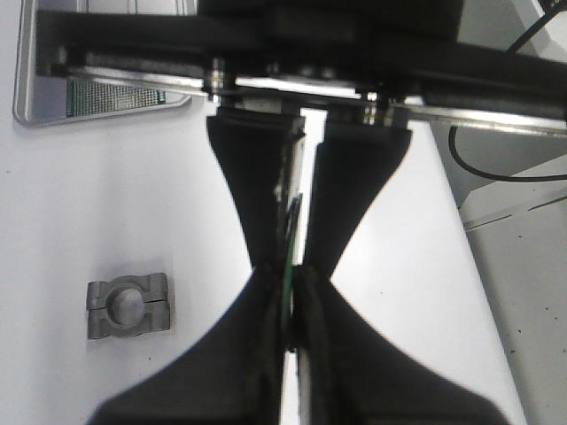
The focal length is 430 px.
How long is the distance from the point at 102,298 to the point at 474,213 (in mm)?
771

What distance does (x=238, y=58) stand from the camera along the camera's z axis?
0.112m

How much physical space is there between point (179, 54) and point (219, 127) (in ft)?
0.069

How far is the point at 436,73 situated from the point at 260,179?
0.052 m

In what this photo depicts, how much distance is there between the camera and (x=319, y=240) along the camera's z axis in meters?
0.125

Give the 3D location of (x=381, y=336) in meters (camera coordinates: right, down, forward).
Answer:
(0.019, 0.028, 0.086)

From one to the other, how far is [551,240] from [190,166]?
55.4 centimetres

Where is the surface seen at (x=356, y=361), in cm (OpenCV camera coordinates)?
(1.2, 2.8, 7.2)

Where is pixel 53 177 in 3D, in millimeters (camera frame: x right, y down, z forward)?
(-180, -12, 342)

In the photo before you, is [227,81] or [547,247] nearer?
[227,81]

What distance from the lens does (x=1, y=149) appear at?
13.85 inches

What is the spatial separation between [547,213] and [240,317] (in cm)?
68.7

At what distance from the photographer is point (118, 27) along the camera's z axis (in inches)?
4.47

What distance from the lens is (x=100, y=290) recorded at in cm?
29.9

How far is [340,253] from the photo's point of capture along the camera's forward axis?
0.413 ft

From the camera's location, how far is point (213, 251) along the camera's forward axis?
0.318 m

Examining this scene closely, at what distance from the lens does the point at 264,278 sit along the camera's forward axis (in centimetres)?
11.8

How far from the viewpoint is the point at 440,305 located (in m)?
0.300

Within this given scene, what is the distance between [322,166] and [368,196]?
15mm

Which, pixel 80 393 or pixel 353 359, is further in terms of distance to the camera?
pixel 80 393

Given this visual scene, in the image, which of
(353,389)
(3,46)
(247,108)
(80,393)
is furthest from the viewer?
(3,46)

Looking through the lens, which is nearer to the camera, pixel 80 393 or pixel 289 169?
pixel 289 169

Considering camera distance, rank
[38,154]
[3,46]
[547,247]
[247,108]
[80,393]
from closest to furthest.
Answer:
[247,108] → [80,393] → [38,154] → [3,46] → [547,247]
